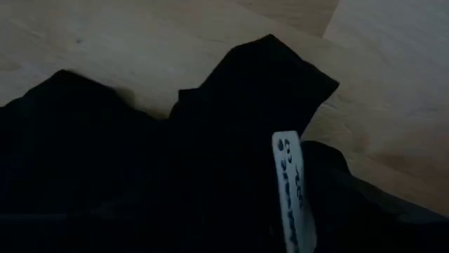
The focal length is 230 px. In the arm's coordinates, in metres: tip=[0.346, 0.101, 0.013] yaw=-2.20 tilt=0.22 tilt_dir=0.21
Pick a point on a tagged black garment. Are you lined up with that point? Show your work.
Tagged black garment: pixel (186, 158)
Where the gripper would land: (249, 166)
Offset right in the image: about -0.028 m
Offset up in the image: about 0.006 m
Image right, in the arm's axes = (cos(yaw), sin(yaw)) = (cos(-2.20), sin(-2.20)) = (-0.589, -0.808)
Image up, in the arm's axes = (-sin(yaw), cos(yaw)) = (0.808, -0.589)
Move = offset right * image right + offset up * image up = -0.028 * (-0.589, -0.808) + 0.006 * (0.808, -0.589) = (0.021, 0.019) m
Target = tip + move = (0.346, 0.101) + (0.021, 0.019) = (0.367, 0.120) m
Distance to move = sqrt(0.021^2 + 0.019^2) = 0.028 m
Lined up (within 0.02 m)? 0.028 >= 0.02, so no
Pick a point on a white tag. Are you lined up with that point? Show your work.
White tag: pixel (298, 223)
Where the gripper would land: (249, 166)
Offset right in the image: about 0.022 m
Offset up in the image: about -0.019 m
Image right, in the arm's axes = (cos(yaw), sin(yaw)) = (cos(-2.20), sin(-2.20)) = (-0.589, -0.808)
Image up, in the arm's axes = (-sin(yaw), cos(yaw)) = (0.808, -0.589)
Move = offset right * image right + offset up * image up = 0.022 * (-0.589, -0.808) + (-0.019) * (0.808, -0.589) = (-0.028, -0.007) m
Target = tip + move = (0.346, 0.101) + (-0.028, -0.007) = (0.318, 0.094) m
Distance to move = sqrt((-0.028)^2 + (-0.007)^2) = 0.029 m
Lined up (within 0.02 m)? 0.029 >= 0.02, so no
